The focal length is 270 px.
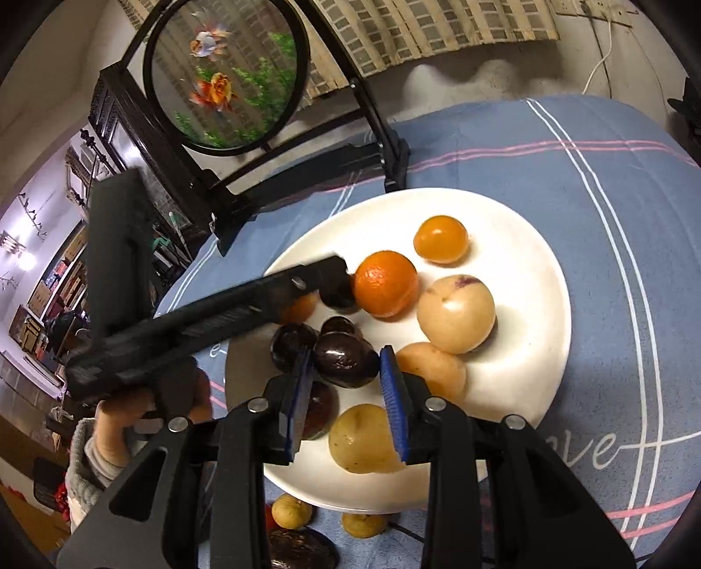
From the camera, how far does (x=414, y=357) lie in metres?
0.133

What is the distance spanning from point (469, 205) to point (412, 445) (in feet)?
0.618

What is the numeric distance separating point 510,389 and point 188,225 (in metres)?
1.769

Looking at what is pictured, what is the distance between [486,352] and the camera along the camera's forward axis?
143mm

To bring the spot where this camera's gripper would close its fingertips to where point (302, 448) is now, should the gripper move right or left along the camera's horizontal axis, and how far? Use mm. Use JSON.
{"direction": "left", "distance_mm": 31}

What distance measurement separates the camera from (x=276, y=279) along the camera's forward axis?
0.123 meters

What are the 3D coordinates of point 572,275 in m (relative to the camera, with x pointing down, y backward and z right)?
(-0.007, -0.133, 0.150)

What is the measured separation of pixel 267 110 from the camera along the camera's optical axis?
306 mm

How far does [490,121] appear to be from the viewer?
29.3 centimetres

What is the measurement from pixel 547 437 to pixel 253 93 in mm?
458

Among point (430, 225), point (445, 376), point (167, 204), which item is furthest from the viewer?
point (167, 204)

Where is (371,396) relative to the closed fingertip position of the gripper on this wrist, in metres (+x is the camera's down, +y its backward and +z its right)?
(0.035, -0.035, 0.014)

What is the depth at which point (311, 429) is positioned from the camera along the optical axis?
0.488 feet

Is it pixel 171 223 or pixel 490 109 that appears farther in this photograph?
pixel 171 223

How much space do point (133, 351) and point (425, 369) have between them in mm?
133

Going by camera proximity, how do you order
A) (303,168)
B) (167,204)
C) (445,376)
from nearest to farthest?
1. (445,376)
2. (303,168)
3. (167,204)

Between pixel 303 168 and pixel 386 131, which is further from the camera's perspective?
pixel 303 168

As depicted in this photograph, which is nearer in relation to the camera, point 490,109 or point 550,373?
point 550,373

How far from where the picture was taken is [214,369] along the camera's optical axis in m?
0.265

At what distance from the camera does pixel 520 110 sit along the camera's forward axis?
10.66 inches

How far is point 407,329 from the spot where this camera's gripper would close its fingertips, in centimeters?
6.7

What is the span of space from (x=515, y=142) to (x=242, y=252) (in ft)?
1.378

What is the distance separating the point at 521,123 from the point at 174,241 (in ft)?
6.506

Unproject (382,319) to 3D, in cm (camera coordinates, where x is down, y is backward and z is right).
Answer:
(2.5, -19.8, 2.6)

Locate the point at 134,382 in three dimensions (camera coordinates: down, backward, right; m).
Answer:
(0.042, -0.084, -0.093)

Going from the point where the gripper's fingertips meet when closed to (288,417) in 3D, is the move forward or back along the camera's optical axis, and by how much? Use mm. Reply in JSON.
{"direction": "back", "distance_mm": 55}

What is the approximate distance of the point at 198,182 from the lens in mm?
423
